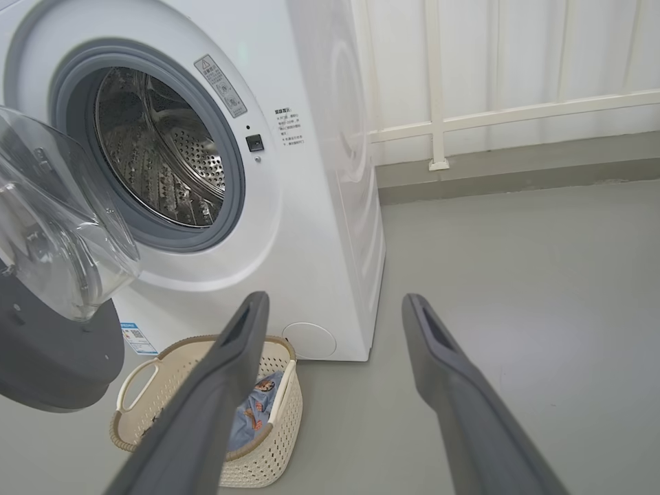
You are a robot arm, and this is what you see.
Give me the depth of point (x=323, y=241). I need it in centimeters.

Estimated at 50.5 cm.

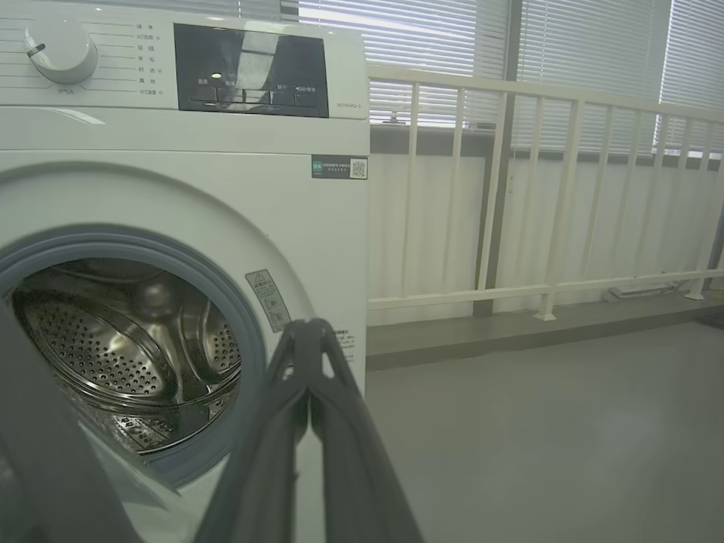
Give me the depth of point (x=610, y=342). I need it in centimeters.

Estimated at 158.9 cm.

